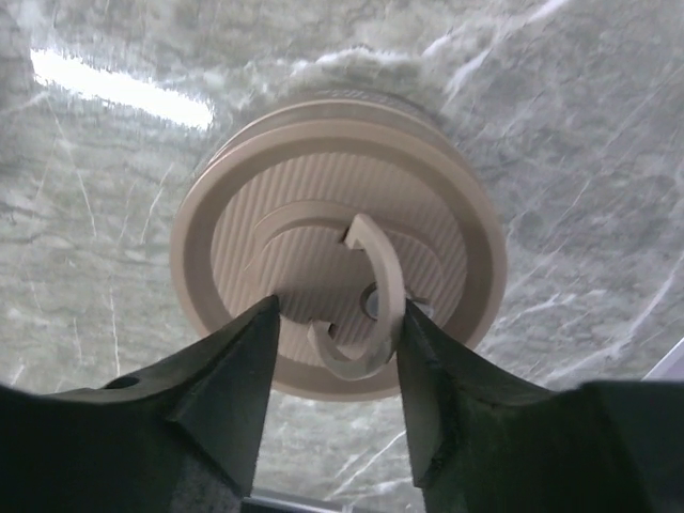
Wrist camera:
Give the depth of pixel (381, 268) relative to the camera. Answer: 12.6 centimetres
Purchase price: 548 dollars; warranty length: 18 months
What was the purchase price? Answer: The purchase price was 548 dollars.
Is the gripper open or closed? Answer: The gripper is partly open, with its fingers on either side of the curved handle.
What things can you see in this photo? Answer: Round lidded container, curved handle, gripper fingers, marbled surface
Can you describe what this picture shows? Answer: A dark two-fingered gripper is at the curved handle of a round, beige-brown lidded container standing on a grey-green marbled surface.
